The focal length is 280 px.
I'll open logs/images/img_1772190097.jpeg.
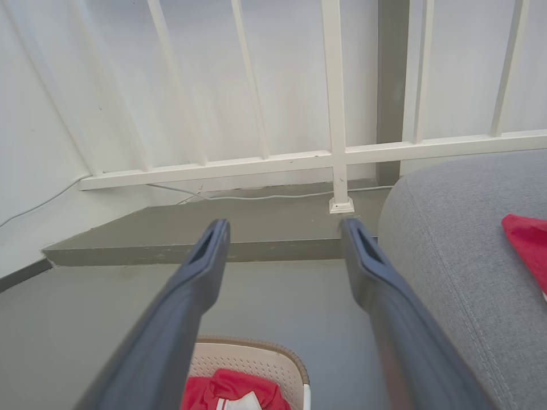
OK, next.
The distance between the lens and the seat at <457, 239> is 12.3 in.
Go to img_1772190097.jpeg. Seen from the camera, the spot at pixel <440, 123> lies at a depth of 35.0 in.
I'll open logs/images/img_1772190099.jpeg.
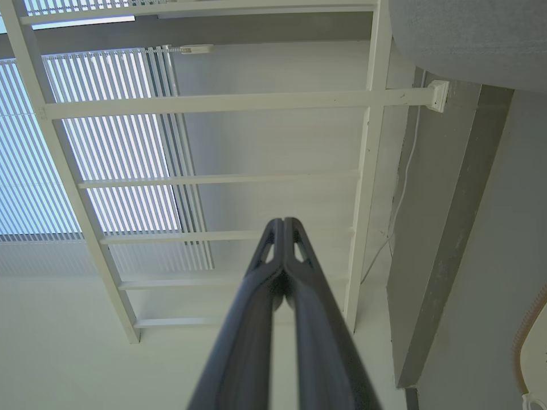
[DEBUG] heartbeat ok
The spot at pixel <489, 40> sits 7.9 in from the camera.
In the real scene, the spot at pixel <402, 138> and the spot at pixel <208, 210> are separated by 29.4 in, point to point.
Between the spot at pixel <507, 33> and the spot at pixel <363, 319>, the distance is 43.7 in.
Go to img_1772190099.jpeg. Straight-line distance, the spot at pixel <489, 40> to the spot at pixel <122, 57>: 35.3 in.
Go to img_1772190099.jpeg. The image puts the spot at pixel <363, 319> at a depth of 43.6 in.
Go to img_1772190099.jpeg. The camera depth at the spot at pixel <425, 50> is 11.7 in.
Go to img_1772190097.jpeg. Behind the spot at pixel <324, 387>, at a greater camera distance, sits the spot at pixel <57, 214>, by 16.5 in.
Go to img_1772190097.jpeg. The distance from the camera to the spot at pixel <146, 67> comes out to 36.5 in.
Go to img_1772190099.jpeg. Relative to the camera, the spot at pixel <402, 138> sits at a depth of 33.1 in.
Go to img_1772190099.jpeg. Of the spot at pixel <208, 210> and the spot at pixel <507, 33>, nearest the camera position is the spot at pixel <507, 33>.
